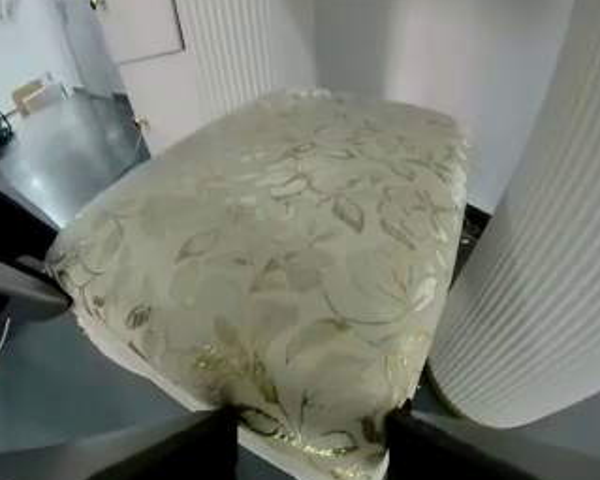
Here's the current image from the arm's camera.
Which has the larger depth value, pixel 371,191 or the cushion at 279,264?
Pixel 371,191.

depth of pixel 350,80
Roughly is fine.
63 cm.

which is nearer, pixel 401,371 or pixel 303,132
Pixel 401,371.

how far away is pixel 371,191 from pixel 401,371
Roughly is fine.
9 cm.

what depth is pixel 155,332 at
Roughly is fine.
11 cm.

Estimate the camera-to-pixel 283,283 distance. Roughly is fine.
12 cm.

